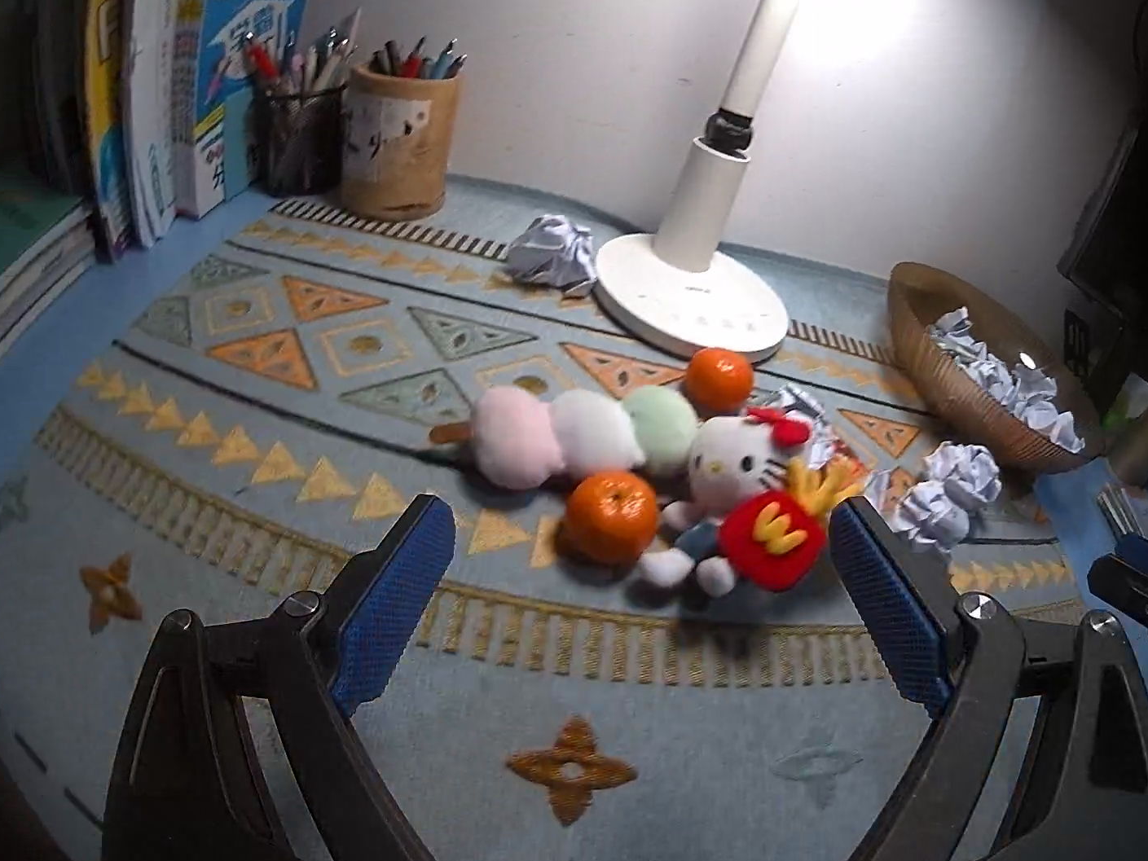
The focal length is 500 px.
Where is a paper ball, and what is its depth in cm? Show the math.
Pixel: (554, 250)
Opposite edges: (512, 242), (595, 263)
Size in the image = sqrt((595 - 512)^2 + (263 - 242)^2) = 86 px
Physical size ≈ 5.9 cm
Distance from the camera = focal length * physical size / size in the image = 500 * 5.9 / 86 = 34.3 cm
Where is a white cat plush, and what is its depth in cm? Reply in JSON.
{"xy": [725, 478], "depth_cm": 19.9}
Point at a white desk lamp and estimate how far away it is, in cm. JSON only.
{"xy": [692, 299], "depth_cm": 36.5}
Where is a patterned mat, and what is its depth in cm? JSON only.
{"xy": [318, 388], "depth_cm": 22.2}
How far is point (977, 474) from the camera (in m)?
0.269
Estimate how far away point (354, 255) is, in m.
0.316
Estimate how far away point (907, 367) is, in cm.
36.6
